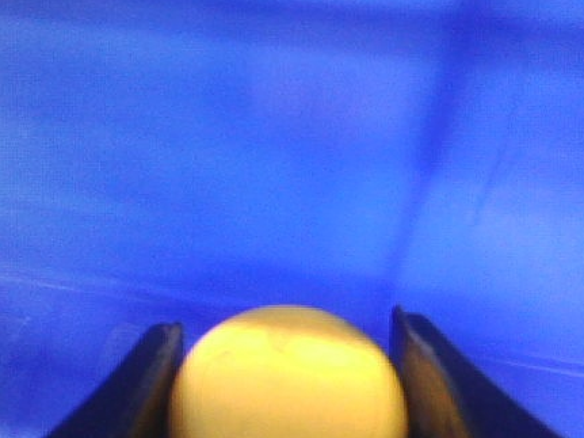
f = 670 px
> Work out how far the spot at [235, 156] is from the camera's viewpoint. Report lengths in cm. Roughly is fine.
Approx. 12 cm
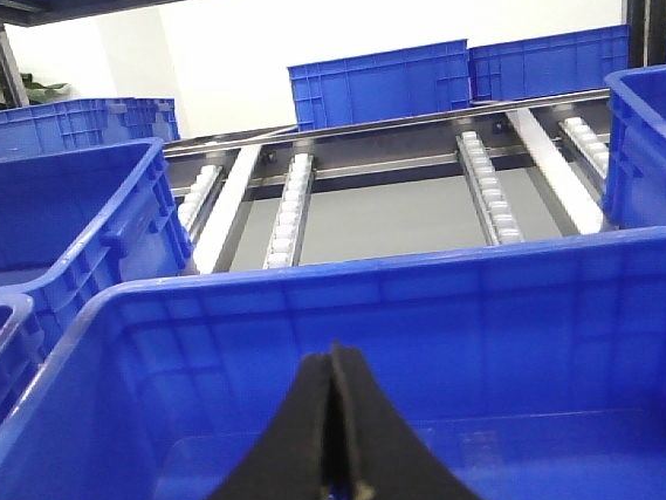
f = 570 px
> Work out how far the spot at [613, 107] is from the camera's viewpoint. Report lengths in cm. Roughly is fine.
Approx. 64 cm
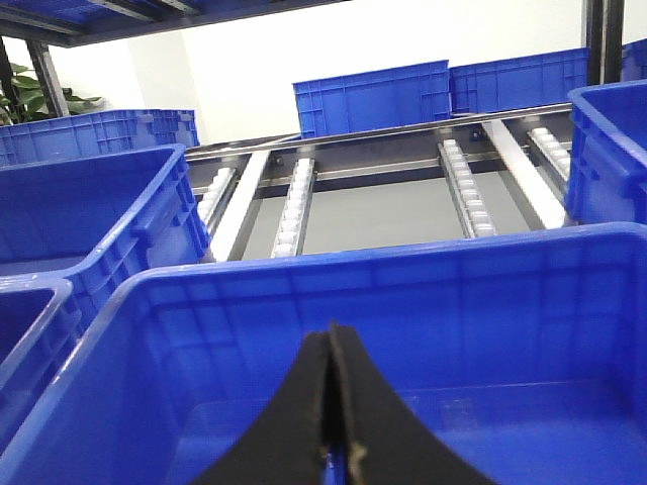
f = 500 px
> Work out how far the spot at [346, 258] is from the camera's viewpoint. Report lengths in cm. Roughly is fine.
Approx. 41 cm
